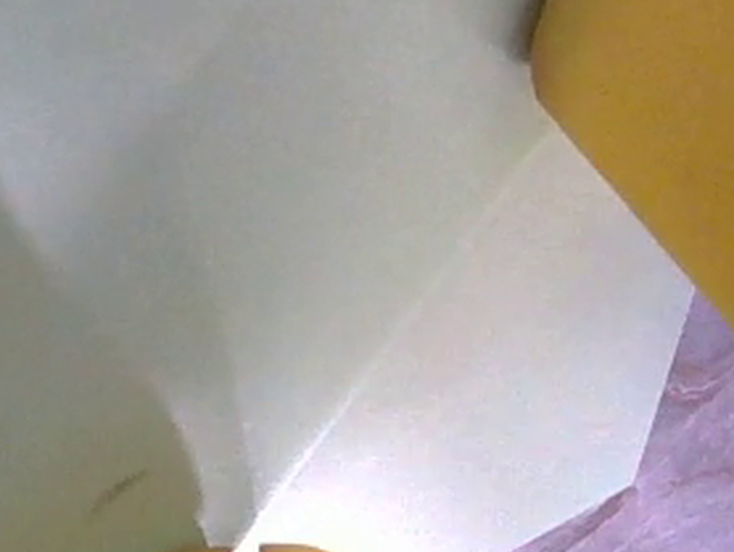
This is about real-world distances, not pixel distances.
How far is the point at (69, 109) from the point at (117, 130)? -> 0.4 cm
How far away does the point at (513, 524) sit from the point where this was shot? -> 13.8 cm
What's the camera depth reading for the point at (117, 130)? -> 6.7 cm
The point at (120, 286): less than 3 cm from camera? -> No
